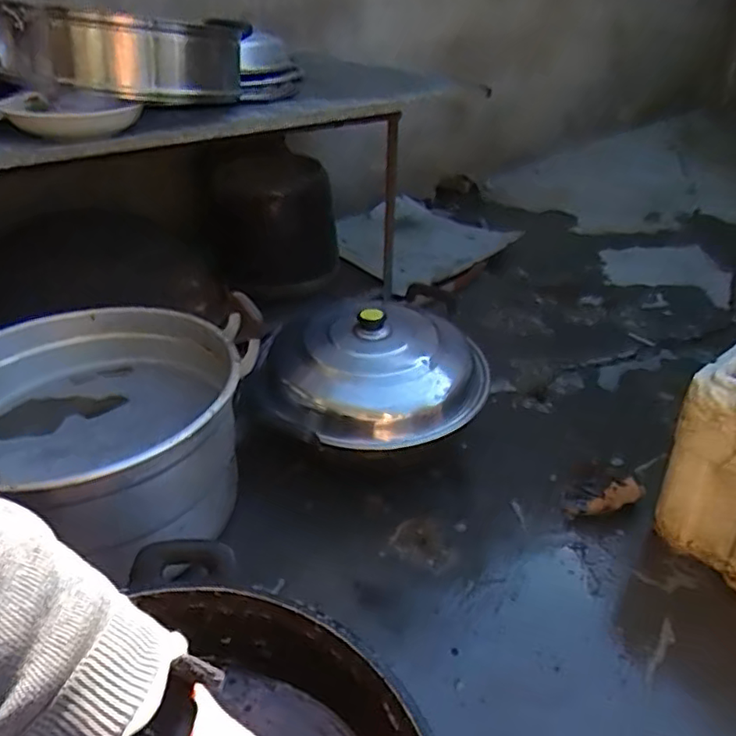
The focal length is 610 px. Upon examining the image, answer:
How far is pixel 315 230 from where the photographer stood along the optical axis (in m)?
1.128

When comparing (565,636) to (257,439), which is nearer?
(565,636)

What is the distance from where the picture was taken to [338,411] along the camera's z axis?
82.1 cm

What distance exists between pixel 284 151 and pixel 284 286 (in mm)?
328

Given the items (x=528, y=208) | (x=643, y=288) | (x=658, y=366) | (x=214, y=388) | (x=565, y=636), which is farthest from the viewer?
(x=528, y=208)

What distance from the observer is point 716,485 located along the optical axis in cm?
73.4

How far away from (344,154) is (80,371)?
70.7cm

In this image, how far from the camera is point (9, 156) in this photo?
0.727 meters

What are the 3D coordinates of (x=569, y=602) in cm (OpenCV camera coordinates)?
(24.9, 29.0, 75.0)

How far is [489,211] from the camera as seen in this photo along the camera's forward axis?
2.191 m

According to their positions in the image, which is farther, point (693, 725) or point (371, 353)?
point (371, 353)

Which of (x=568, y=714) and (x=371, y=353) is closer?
(x=568, y=714)

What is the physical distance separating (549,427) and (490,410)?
103mm

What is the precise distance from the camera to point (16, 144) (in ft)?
2.430

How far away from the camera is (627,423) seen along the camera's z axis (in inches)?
41.36

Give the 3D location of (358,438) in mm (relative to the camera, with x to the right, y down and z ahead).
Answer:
(-13, 93, 807)

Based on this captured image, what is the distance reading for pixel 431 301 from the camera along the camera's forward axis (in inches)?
45.37

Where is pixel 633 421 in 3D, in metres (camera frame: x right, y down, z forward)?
(0.463, 0.093, 1.060)

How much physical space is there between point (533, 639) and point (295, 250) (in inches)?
30.44

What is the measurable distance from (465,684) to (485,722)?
0.042m

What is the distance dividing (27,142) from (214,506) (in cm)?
50.4

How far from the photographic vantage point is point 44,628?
0.243 metres

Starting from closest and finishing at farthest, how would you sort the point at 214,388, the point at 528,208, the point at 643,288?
the point at 214,388 < the point at 643,288 < the point at 528,208
